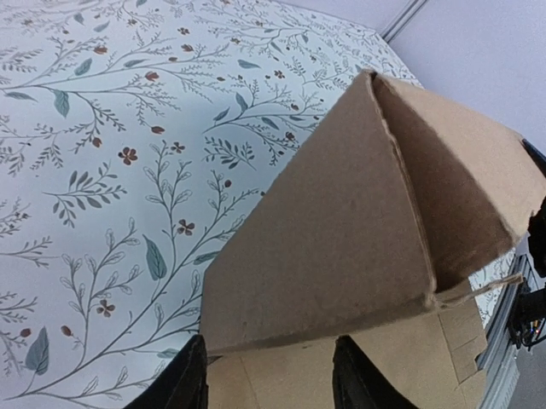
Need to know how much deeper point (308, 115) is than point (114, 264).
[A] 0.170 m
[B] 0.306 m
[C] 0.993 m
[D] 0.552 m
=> A
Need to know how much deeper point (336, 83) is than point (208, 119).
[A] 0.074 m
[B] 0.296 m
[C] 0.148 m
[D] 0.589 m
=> C
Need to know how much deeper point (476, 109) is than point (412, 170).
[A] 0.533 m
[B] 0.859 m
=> A
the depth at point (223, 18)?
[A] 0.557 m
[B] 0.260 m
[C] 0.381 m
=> C
